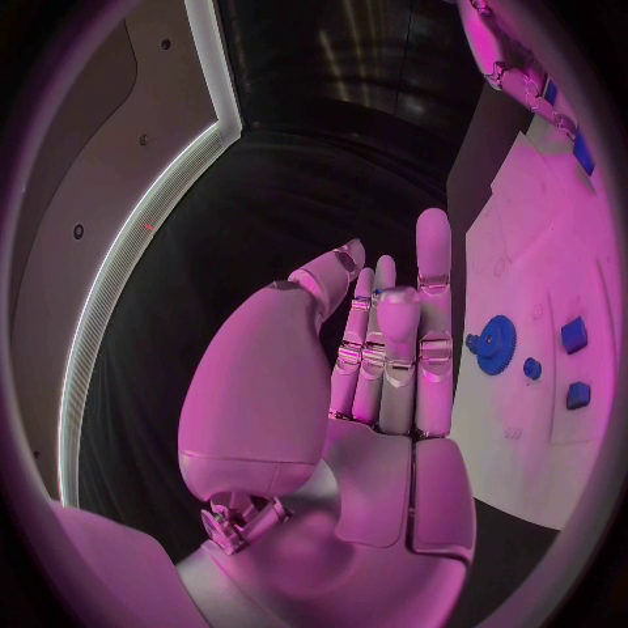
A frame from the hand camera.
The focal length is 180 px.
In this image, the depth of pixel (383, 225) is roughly 64 cm.
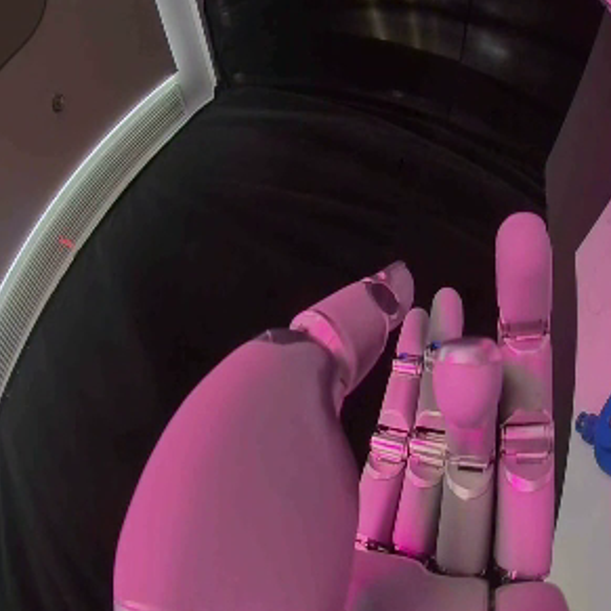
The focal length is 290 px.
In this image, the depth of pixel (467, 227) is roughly 66 cm.
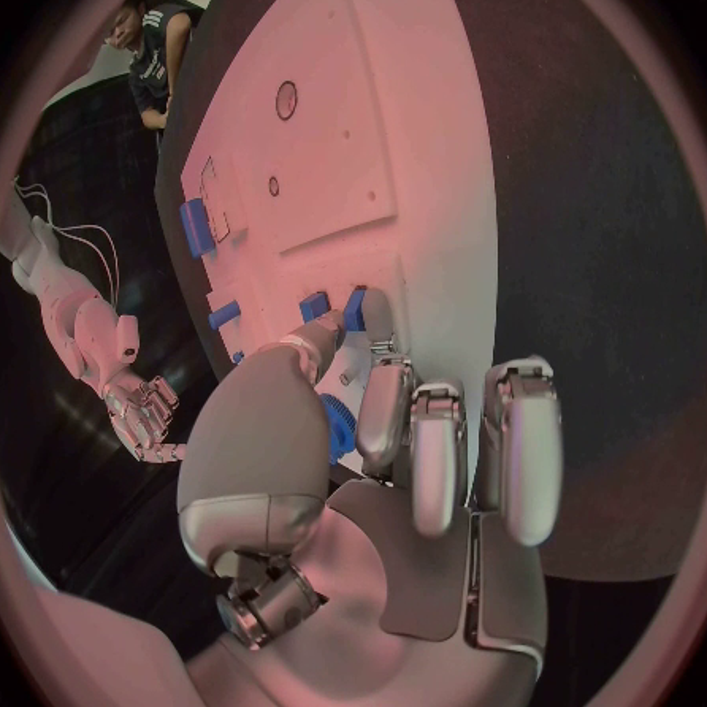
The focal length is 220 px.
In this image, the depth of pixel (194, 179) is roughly 21 cm.
